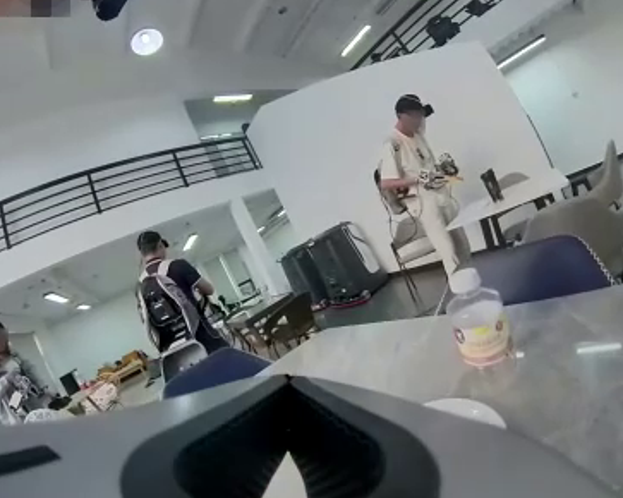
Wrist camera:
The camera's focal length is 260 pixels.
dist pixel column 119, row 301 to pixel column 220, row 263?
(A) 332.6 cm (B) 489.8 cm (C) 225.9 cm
(A)
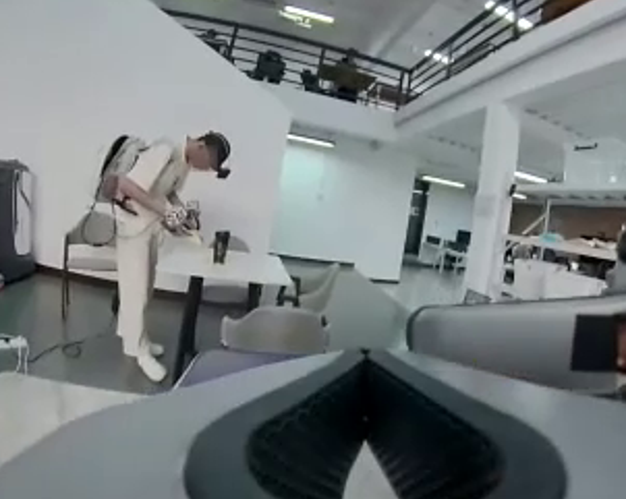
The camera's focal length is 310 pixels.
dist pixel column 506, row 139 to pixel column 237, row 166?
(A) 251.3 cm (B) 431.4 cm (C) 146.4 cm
(A)
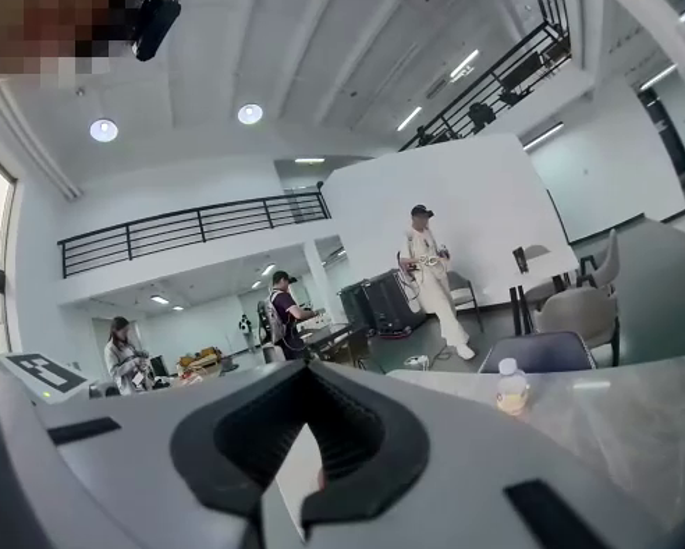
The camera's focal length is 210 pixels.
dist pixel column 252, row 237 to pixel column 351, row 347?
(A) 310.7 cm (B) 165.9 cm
(A)
